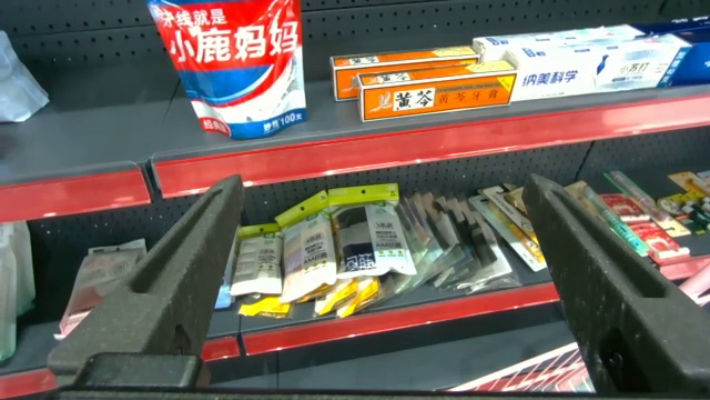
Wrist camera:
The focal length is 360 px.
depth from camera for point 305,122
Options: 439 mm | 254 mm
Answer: 439 mm
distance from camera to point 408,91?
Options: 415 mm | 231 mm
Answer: 415 mm
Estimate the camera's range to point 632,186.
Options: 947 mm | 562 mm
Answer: 947 mm
